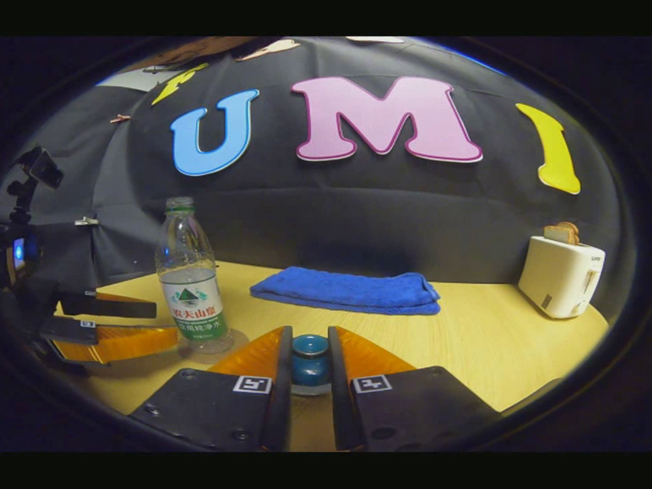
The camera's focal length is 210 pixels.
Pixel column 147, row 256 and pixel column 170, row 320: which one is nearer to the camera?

pixel column 170, row 320

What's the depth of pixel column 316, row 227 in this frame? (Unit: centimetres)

44.7 cm

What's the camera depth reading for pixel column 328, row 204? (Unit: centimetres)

41.8 cm

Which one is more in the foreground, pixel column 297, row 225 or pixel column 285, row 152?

pixel column 285, row 152

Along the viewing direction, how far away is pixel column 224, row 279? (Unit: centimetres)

45.0 cm

